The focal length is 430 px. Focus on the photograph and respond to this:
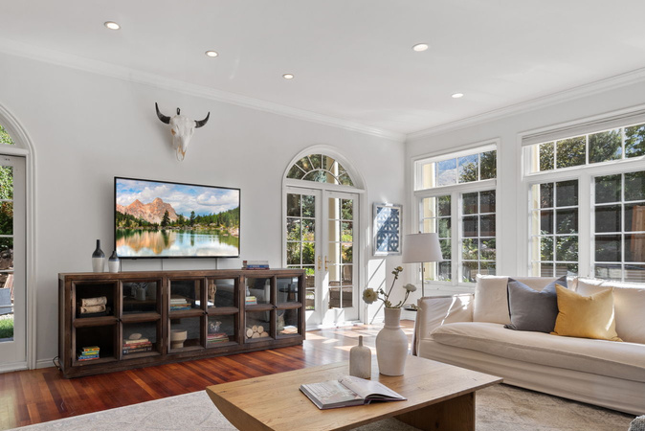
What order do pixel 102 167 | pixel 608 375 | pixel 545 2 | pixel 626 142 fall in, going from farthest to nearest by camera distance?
pixel 626 142, pixel 102 167, pixel 545 2, pixel 608 375

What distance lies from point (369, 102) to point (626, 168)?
2725mm

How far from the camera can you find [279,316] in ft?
15.6

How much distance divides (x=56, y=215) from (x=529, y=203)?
507 centimetres

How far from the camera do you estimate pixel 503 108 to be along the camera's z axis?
559 centimetres

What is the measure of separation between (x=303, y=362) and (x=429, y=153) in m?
3.74

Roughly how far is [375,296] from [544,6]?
2572 mm

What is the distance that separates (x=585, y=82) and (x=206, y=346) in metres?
4.73

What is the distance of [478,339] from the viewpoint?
11.1 feet

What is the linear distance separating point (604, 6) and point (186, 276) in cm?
391

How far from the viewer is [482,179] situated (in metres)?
5.93

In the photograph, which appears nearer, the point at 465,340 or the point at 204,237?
the point at 465,340

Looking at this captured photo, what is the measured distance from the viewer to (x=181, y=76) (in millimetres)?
4387

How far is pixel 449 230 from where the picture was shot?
6.28m

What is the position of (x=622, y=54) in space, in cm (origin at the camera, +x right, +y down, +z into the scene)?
(263, -139, 421)

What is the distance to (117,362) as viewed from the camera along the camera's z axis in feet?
11.6

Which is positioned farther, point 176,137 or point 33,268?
point 176,137

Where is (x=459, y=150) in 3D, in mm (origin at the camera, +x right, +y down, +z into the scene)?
(1813, -830, 6095)

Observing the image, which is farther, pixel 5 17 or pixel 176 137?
pixel 176 137

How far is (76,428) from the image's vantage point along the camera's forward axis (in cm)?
231

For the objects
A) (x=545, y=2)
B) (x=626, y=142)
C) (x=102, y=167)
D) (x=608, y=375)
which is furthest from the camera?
(x=626, y=142)

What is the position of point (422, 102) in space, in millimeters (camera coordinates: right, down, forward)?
(1156, -1296, 5394)

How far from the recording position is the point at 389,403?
6.16 feet
